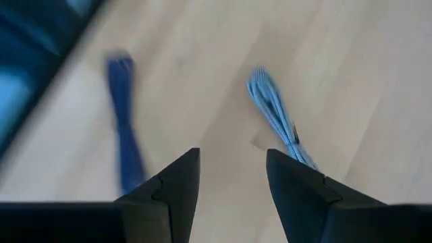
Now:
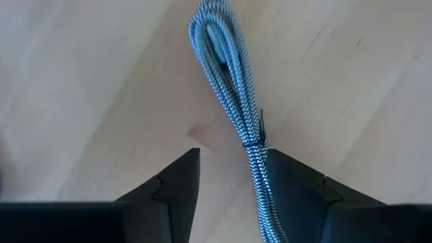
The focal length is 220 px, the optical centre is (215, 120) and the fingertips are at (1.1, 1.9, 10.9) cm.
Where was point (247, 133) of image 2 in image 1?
[288, 137]
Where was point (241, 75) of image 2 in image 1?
[279, 106]
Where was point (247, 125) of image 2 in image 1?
[287, 132]
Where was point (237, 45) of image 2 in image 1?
[276, 90]
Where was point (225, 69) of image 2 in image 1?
[270, 105]
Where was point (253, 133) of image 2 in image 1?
[292, 137]
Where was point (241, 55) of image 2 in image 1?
[279, 95]
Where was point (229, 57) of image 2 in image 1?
[272, 97]
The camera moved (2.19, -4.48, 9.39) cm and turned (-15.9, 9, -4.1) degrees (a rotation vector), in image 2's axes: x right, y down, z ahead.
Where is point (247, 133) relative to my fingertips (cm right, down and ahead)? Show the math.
Match in image 1: (288, 137)
Lens distortion: small
With the camera's turn undone = (288, 137) rotated by (15.9, -9, 4.1) degrees = (253, 80)
Parallax in y = 80 - 133 = -53 px
Pixels from centre = 80 - 120 = -40 px
Depth = (focal length * move down - pixels from centre * move ahead) / parallax = (220 * (-4.48) - (-40) * 9.39) / (-53) = (-985.6 - (-375.6)) / (-53) = -610 / (-53) = 11.5 cm
Right of the camera = (x - centre x) * depth / focal length = (247 - 215) * 11.5 / 220 = 1.7 cm
Down from the camera = (y - centre y) * depth / focal length = (133 - 120) * 11.5 / 220 = 0.7 cm
Offset = (right, down, depth) - fingertips = (1.7, 0.7, 11.5) - (1.1, 1.9, 10.9) = (0.6, -1.2, 0.6) cm
Is that point where the fingertips would close? maybe
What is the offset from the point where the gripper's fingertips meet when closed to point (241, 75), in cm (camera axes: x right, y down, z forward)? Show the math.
Match in image 1: (279, 106)
Lens distortion: small
With the camera's turn undone = (279, 106) rotated by (15.9, -9, 4.1) degrees = (248, 47)
Parallax in y = 47 - 75 = -28 px
Pixels from centre = 47 - 120 = -73 px
Depth = (focal length * move down - pixels from centre * move ahead) / parallax = (220 * (-4.48) - (-73) * 9.39) / (-28) = (-985.6 - (-685.47)) / (-28) = -300.13 / (-28) = 10.7 cm
Right of the camera = (x - centre x) * depth / focal length = (241 - 215) * 10.7 / 220 = 1.3 cm
Down from the camera = (y - centre y) * depth / focal length = (75 - 120) * 10.7 / 220 = -2.2 cm
Offset = (right, down, depth) - fingertips = (1.3, -2.2, 10.7) - (1.1, 1.9, 10.9) = (0.2, -4.1, -0.2) cm
Is that point where the fingertips would close? no
